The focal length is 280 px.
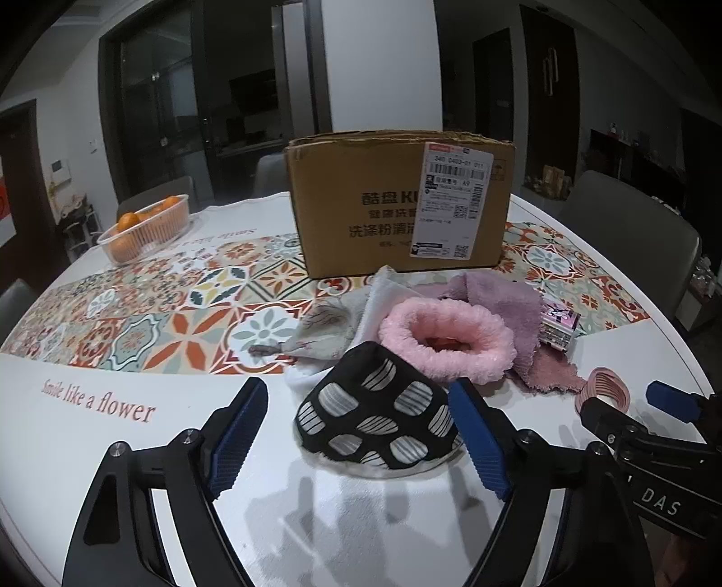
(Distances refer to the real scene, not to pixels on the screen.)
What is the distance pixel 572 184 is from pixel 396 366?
2.983m

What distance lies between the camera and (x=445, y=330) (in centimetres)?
17.0

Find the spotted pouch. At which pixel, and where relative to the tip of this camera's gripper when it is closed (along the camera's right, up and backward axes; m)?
(379,420), offset (0.010, -0.018, 0.010)

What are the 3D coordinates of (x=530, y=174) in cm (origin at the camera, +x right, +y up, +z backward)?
(158.6, 121.8, -196.6)

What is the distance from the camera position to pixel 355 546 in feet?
0.349

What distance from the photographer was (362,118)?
1.185m

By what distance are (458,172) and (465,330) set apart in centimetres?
16.2

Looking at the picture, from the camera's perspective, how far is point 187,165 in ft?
7.832

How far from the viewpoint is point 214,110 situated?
257.8cm

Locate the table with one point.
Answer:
(90, 452)

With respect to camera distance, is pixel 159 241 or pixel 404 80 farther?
pixel 404 80

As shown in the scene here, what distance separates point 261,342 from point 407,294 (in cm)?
13.7

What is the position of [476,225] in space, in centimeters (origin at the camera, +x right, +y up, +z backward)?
(12.8, 8.8, -27.0)

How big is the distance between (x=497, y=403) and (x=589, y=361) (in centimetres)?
11.2

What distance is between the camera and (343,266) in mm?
299

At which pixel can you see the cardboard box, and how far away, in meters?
(361, 235), 0.275 meters

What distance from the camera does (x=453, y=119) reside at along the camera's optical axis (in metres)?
2.948

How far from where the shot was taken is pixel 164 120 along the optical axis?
3.655 ft

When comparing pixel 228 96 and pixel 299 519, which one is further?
pixel 228 96

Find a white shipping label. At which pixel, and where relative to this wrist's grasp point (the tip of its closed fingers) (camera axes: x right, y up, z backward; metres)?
[456, 199], offset (0.099, 0.143, -0.121)
